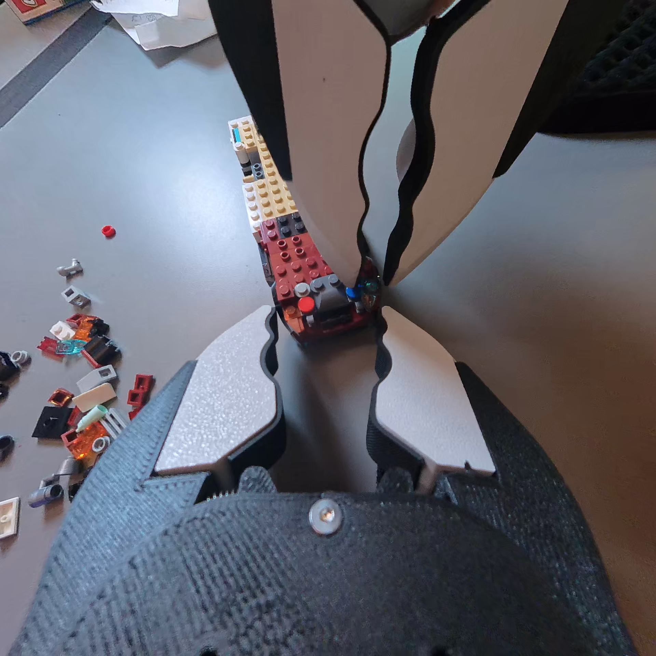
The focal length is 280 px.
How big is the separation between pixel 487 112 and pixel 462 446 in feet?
0.290

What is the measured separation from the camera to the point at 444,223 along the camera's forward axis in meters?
0.099

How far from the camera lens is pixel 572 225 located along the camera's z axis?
0.168 meters

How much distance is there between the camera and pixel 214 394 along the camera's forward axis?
0.079 metres

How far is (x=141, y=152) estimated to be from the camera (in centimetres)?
22.8

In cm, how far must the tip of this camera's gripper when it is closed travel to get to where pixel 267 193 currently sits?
9.0

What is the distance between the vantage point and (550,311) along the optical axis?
0.150 meters

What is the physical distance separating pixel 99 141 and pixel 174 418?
0.293m

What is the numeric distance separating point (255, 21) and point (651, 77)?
0.271 meters

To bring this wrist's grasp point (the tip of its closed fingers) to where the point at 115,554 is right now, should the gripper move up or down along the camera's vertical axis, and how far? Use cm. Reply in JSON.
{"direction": "down", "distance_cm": 4.8}

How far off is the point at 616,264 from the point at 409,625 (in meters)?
0.207

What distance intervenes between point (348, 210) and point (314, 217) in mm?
12

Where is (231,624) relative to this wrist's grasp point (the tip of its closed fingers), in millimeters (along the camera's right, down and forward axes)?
(-13, 50, -106)

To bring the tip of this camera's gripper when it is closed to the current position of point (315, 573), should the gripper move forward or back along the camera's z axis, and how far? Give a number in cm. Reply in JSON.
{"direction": "back", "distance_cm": 10.1}

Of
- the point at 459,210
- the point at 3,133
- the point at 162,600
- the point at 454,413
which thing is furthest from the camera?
the point at 3,133

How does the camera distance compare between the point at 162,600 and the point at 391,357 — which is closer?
the point at 162,600

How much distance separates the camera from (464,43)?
65 millimetres

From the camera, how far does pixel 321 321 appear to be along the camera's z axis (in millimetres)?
139

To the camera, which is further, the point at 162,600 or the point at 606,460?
the point at 606,460

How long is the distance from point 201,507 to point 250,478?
0.41 inches

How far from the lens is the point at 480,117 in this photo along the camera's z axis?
0.249 feet

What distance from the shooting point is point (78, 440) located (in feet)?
0.469

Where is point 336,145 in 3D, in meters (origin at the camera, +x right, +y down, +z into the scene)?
(0.003, -0.053, 0.080)

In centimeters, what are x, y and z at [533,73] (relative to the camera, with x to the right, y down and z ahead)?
(5.2, -6.4, 7.0)

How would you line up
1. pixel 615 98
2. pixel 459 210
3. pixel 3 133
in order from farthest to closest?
pixel 3 133 > pixel 615 98 > pixel 459 210

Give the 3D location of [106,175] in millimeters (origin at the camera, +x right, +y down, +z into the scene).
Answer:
(-178, -123, 221)

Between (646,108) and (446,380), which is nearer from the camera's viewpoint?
(446,380)
